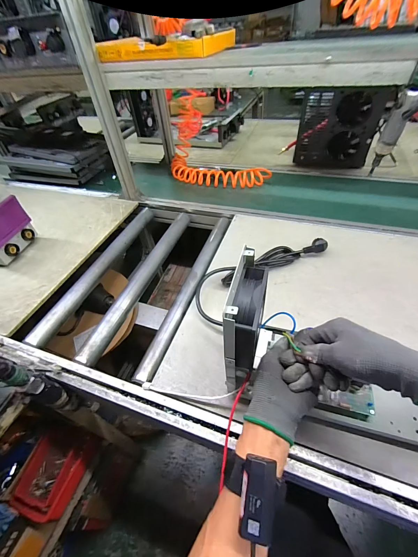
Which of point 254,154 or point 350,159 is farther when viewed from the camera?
point 254,154

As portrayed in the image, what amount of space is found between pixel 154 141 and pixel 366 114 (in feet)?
3.430

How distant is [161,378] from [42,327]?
353 mm

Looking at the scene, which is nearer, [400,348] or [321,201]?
[400,348]

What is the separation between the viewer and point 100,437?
78.5cm

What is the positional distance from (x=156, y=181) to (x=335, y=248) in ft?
2.877

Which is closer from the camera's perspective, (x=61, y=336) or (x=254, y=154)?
(x=61, y=336)

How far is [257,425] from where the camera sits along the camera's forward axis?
0.335 m

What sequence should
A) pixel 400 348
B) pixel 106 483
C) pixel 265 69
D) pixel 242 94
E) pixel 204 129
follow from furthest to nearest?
pixel 242 94 → pixel 204 129 → pixel 106 483 → pixel 265 69 → pixel 400 348

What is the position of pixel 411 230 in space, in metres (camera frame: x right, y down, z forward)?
(0.607, -0.145, 0.775)

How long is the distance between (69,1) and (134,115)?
0.795m

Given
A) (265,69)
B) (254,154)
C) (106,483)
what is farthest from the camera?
(254,154)

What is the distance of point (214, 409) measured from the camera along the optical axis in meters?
0.461

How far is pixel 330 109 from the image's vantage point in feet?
3.106

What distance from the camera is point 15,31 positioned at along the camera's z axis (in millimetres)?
678

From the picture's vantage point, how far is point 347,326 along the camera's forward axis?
324 mm

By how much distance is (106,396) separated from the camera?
49.0cm

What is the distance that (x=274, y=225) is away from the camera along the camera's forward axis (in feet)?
2.695

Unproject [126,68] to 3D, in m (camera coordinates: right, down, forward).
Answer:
(-0.229, -0.582, 0.715)

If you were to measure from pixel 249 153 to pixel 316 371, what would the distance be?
3.618 ft

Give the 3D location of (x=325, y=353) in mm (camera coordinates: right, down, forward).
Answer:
(145, 94, 320)

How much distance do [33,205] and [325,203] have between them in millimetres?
1119

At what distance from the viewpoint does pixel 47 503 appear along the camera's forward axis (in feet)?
2.080
